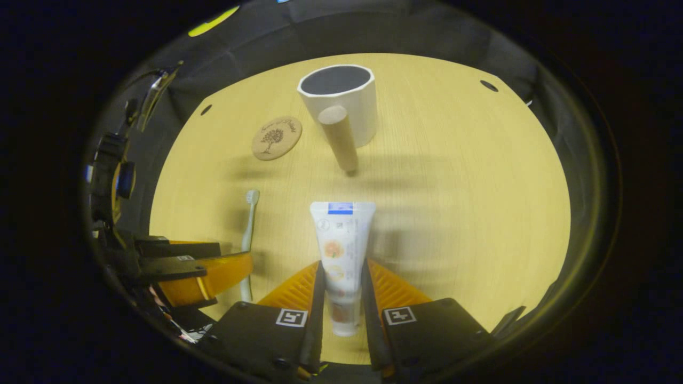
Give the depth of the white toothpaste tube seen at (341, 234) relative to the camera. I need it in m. ~0.12 m
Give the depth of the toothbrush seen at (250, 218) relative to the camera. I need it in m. ~0.20 m
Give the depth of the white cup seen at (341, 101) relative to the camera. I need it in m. ~0.12 m
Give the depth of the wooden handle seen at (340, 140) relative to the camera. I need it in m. ~0.12 m
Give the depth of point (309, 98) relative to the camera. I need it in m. ~0.13 m
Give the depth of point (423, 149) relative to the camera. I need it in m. ~0.19 m
